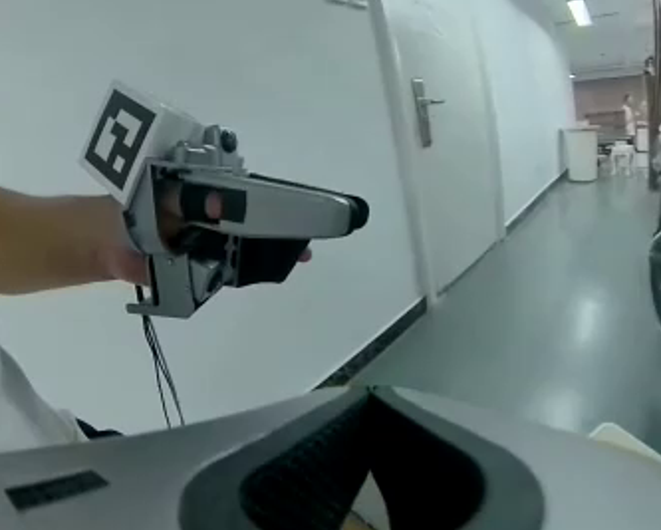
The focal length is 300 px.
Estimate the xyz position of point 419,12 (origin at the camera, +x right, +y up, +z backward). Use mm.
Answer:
(428, 1322, -1202)

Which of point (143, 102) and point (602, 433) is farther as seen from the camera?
point (602, 433)

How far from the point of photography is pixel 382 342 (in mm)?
1299

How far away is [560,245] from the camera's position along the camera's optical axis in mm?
1722

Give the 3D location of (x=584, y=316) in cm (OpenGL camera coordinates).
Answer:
(115.0, -26.2, -106.9)

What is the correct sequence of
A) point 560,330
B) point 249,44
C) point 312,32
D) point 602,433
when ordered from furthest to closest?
point 560,330, point 312,32, point 249,44, point 602,433

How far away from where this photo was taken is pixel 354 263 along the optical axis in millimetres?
1153

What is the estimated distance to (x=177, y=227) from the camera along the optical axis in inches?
7.42

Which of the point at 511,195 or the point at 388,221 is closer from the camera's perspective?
the point at 388,221

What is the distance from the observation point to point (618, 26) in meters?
2.02

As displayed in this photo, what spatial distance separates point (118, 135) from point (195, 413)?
2.889ft

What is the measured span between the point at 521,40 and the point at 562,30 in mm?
1706

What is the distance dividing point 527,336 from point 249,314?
3.673ft

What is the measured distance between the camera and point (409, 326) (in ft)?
4.66

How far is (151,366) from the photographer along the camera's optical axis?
0.74 m

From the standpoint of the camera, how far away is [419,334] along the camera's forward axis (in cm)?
134.6

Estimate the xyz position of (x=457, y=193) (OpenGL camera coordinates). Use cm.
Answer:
(72.9, 41.2, -158.1)

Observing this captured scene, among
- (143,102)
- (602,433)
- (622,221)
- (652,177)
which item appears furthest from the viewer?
(652,177)

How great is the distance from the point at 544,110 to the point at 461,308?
9.584 feet

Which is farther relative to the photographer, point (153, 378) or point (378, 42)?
point (378, 42)

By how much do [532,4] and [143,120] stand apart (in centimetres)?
457.2

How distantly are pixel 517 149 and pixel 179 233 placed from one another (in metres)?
2.76

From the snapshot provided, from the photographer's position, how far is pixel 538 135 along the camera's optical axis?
2495mm
